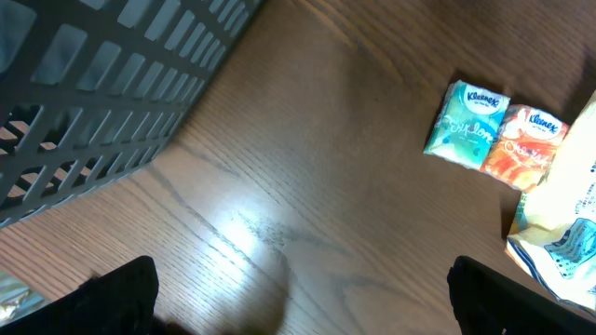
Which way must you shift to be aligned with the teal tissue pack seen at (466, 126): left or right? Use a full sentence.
Relative to the end effector, the teal tissue pack seen at (466, 126) falls on the right.
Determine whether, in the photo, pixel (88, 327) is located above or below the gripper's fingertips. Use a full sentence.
In the photo, pixel (88, 327) is below the gripper's fingertips.
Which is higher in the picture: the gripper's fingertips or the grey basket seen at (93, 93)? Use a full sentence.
In the picture, the grey basket seen at (93, 93) appears higher than the gripper's fingertips.
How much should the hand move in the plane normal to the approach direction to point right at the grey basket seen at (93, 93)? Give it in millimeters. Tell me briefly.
Go 107 mm to the left and 39 mm up.
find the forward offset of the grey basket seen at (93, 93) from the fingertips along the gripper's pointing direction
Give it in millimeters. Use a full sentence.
Depth-wise, along the approach, the grey basket seen at (93, 93) lies in front of the fingers by 86 mm.
